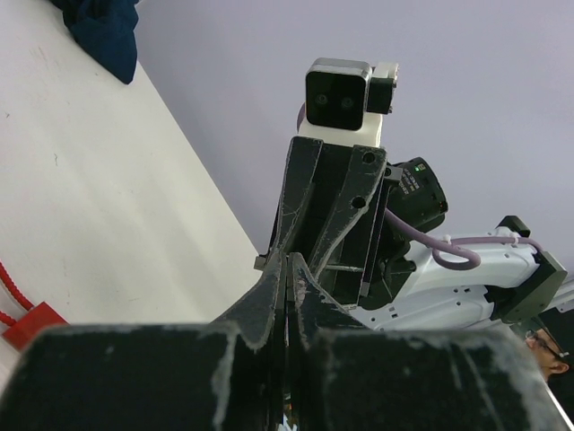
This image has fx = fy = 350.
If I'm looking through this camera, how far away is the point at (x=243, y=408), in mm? Roughly 44 millimetres.
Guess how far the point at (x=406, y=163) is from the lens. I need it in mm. That's 309 millimetres.
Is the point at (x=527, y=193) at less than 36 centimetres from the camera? No.
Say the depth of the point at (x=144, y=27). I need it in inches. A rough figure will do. Roughly 30 inches.
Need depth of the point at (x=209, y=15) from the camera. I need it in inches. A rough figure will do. The point at (x=209, y=15) sits about 29 inches away.
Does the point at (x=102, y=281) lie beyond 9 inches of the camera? Yes.
